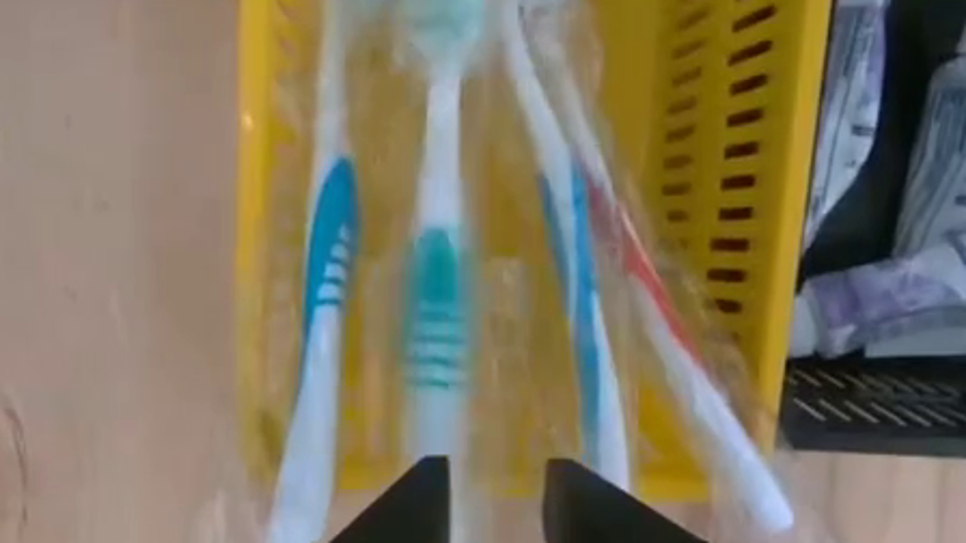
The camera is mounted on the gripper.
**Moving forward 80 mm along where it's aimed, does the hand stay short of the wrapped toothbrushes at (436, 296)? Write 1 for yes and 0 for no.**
0

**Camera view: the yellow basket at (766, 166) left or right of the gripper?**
Right

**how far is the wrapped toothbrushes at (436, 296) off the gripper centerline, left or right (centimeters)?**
Left by 1.2 cm

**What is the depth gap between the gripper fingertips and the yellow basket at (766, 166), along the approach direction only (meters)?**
0.057 m

